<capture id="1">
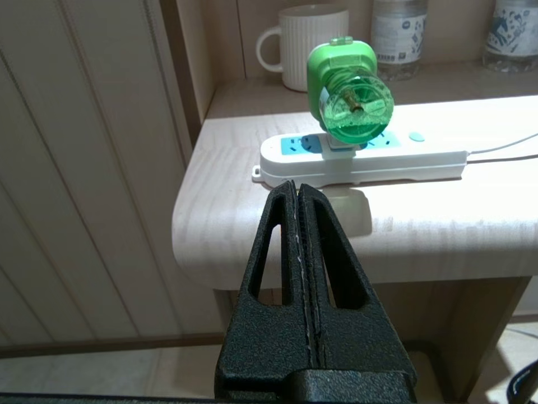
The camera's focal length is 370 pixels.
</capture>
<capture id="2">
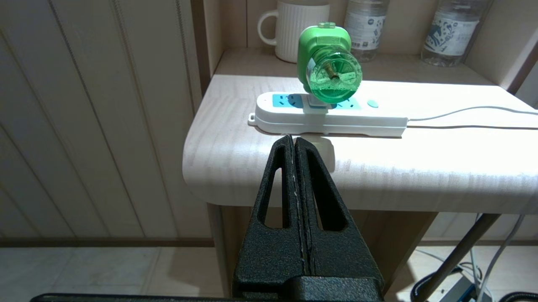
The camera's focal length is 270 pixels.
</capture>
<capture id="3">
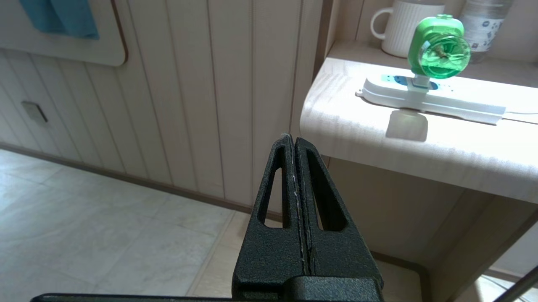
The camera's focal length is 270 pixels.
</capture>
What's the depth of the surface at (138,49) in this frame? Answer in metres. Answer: 0.837
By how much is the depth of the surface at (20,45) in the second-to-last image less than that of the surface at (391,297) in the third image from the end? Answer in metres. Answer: 0.293
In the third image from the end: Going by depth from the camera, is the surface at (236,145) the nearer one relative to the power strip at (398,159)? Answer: no
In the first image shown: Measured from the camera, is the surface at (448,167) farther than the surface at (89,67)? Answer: no
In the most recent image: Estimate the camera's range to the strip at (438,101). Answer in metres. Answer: 0.340
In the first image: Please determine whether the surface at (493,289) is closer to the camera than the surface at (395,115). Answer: no
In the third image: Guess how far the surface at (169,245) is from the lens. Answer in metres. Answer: 1.009
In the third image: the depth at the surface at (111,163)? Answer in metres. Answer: 1.234
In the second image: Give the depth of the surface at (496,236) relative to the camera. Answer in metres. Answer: 0.986
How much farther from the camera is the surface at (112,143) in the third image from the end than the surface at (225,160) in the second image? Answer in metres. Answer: 0.367
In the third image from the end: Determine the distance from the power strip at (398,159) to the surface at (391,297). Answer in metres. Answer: 0.653
